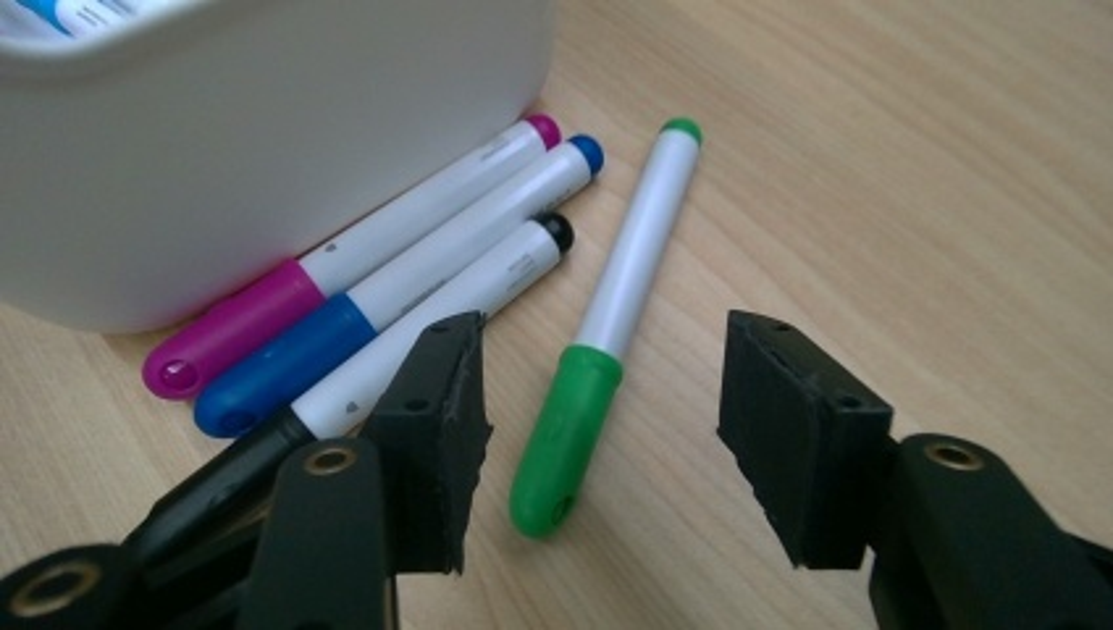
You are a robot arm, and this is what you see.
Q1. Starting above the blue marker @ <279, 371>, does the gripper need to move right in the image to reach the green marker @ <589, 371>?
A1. Yes

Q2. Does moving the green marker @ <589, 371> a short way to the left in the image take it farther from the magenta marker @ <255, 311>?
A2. No

